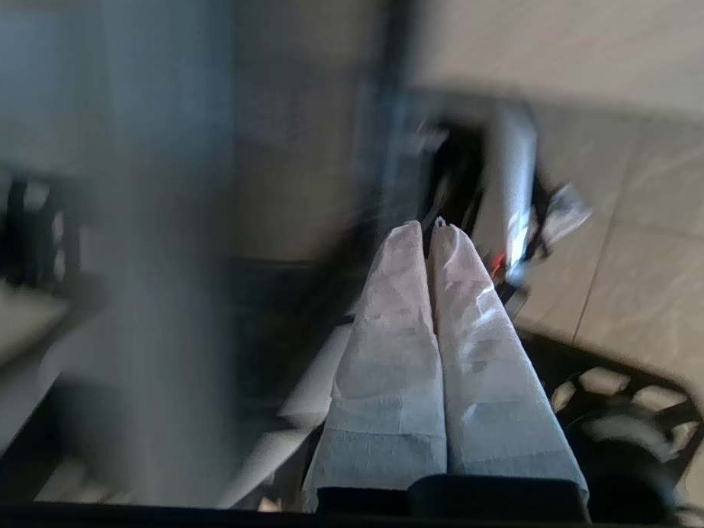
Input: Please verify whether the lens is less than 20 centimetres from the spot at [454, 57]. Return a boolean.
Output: false
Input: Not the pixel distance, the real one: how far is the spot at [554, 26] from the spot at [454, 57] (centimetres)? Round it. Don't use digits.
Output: six centimetres
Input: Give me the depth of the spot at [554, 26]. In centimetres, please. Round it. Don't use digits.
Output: thirty centimetres
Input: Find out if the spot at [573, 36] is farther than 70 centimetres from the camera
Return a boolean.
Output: false
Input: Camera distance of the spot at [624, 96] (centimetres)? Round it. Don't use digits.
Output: thirty centimetres
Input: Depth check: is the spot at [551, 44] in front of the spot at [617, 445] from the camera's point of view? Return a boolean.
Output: true
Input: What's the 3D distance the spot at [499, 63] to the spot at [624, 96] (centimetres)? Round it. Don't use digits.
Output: eight centimetres
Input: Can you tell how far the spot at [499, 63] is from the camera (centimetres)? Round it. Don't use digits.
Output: thirty-two centimetres
